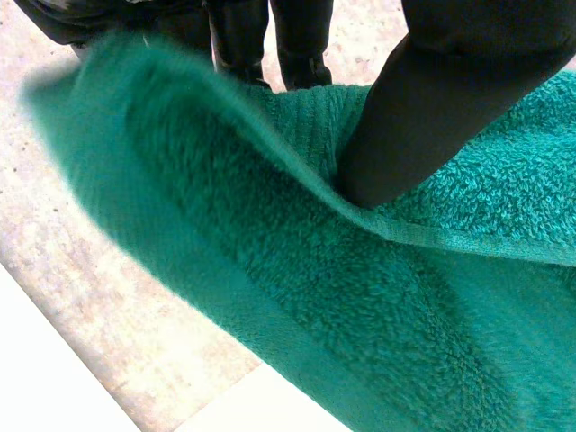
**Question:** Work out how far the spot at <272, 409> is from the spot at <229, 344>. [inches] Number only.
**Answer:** 7.1

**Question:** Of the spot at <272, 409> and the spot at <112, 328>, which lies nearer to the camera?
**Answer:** spot at <272, 409>

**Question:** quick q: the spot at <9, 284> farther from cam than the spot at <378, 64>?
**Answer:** no

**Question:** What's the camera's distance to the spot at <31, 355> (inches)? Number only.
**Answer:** 21.6

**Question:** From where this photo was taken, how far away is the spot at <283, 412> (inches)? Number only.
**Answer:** 20.9

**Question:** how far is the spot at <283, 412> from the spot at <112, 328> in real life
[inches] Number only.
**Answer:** 14.1

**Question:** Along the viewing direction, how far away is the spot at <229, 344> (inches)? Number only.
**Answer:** 27.7

